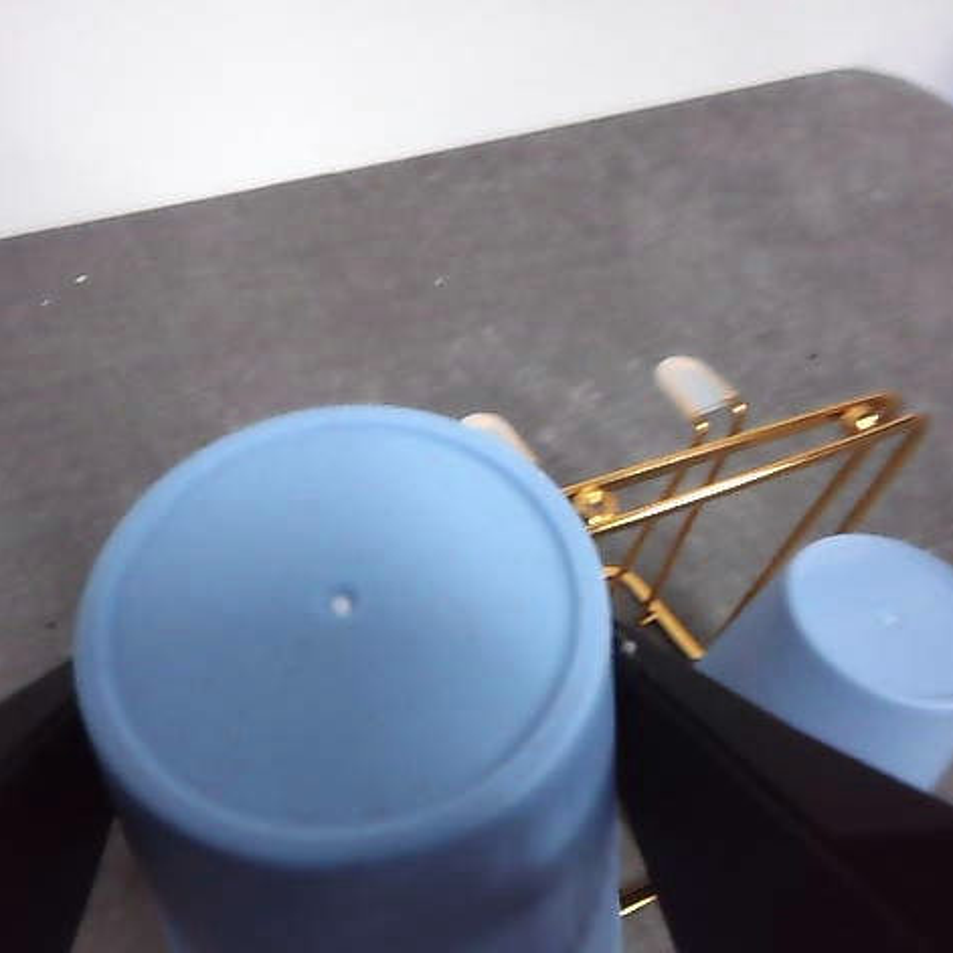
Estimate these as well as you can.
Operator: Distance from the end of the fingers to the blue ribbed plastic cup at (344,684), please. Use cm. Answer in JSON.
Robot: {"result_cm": 4.5}
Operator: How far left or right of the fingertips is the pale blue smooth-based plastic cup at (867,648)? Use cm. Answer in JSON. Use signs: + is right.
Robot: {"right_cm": 13.0}
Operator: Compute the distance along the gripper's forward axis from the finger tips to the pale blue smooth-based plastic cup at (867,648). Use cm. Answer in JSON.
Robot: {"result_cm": 9.4}
